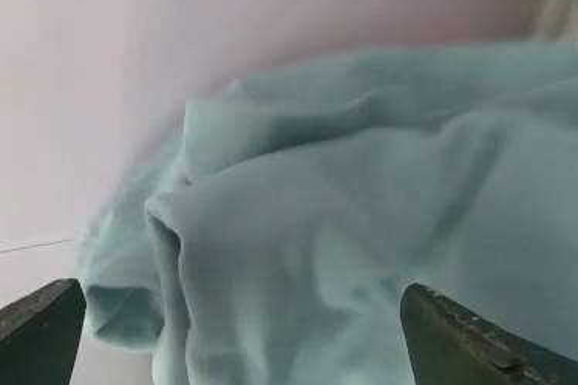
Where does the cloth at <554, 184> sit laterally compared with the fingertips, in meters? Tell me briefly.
The off-center distance of the cloth at <554, 184> from the gripper centerline is 0.084 meters right.
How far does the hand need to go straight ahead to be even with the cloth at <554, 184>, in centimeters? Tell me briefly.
The axial distance from the jaws to the cloth at <554, 184> is 3.0 centimeters.
